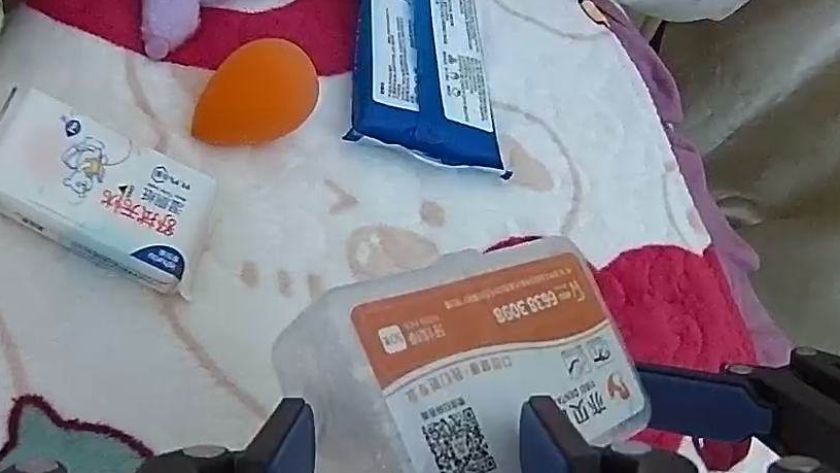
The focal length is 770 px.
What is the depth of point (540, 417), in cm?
13.7
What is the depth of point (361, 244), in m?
0.316
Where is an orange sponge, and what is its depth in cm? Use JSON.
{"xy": [258, 97], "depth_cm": 28.9}
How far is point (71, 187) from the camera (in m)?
0.240
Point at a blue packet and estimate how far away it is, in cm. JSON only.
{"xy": [418, 60], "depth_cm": 35.0}
